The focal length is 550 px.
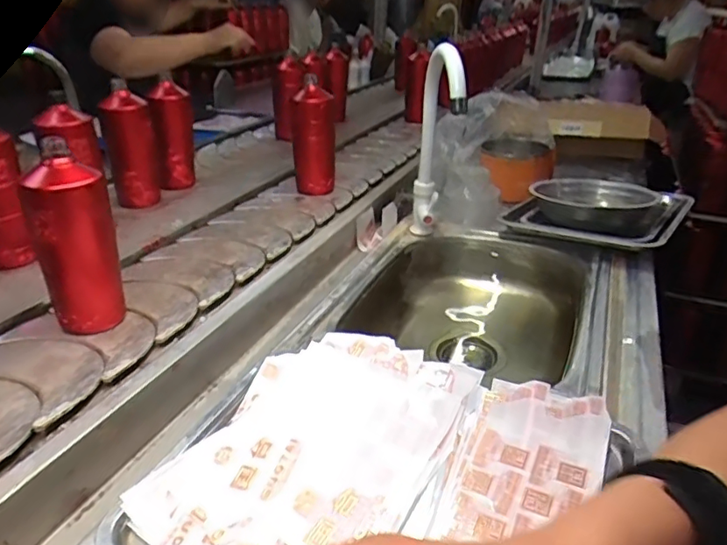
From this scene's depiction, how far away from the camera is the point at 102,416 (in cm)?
51.2

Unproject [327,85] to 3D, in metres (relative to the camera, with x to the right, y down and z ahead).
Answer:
(-0.110, -0.565, 1.672)

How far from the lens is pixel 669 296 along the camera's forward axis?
161.0 centimetres

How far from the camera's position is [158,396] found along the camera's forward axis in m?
0.569

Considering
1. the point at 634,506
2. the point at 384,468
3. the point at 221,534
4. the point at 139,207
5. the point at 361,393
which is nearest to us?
the point at 634,506

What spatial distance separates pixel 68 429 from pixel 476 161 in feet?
2.973

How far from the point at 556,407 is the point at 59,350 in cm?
53.9

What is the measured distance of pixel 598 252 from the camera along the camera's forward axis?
0.899m

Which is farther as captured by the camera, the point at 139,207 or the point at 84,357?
the point at 139,207

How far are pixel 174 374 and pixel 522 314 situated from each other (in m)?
0.511

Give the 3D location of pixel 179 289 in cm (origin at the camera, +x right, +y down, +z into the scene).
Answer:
(-25.0, 2.3, 75.4)

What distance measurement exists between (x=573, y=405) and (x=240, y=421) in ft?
1.053

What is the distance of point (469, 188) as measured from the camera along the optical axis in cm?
102.2

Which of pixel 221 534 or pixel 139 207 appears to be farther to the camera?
pixel 139 207

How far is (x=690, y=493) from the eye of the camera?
259 millimetres

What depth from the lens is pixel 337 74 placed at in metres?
1.686

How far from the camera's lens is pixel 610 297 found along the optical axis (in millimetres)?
792

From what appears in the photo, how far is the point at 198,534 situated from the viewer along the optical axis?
1.405ft

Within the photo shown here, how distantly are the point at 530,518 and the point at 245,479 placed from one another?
237 mm

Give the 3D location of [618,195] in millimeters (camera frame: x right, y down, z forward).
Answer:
(503, -151, 1090)

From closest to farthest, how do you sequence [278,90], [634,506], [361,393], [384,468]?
1. [634,506]
2. [384,468]
3. [361,393]
4. [278,90]

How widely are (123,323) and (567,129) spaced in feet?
4.173

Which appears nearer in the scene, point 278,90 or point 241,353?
point 241,353
